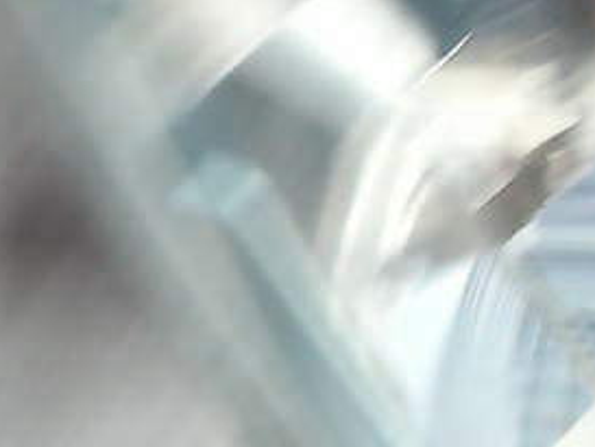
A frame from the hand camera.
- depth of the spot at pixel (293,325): 14.9cm
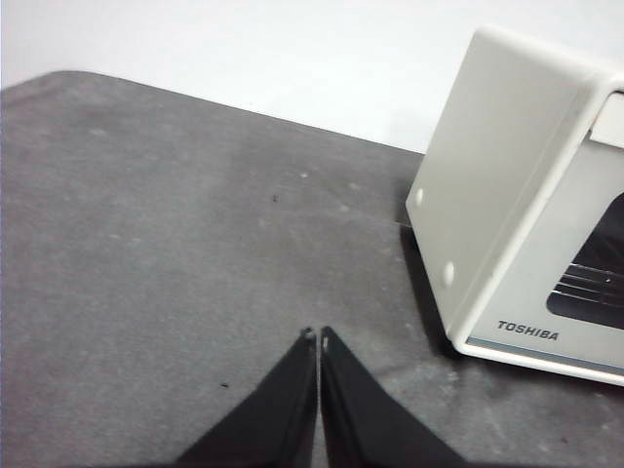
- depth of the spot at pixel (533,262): 25.2cm
